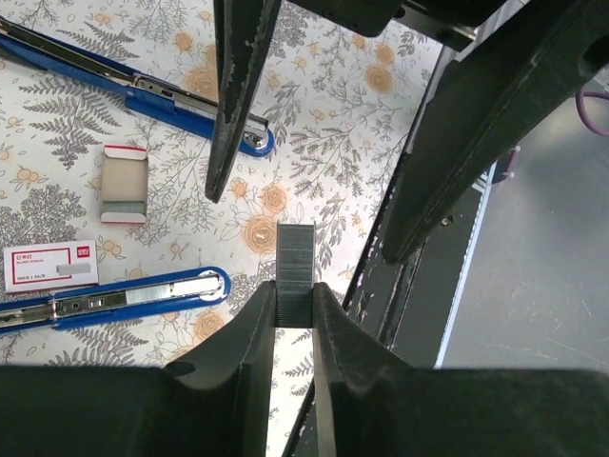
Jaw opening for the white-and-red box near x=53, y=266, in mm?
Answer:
37 millimeters
